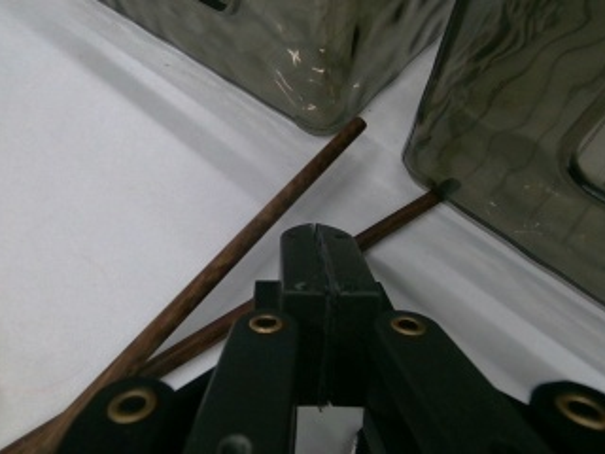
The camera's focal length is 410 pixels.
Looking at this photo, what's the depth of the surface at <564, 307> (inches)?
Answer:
That's 4.3in.
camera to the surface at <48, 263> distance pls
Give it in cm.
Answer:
Estimated at 11.4cm.
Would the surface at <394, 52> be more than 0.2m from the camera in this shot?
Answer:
Nope.
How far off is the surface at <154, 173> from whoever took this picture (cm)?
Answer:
About 12.9cm from the camera.
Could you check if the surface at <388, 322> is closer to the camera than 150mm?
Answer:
Yep.
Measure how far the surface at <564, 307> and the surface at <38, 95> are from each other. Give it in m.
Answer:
Just about 0.183m.
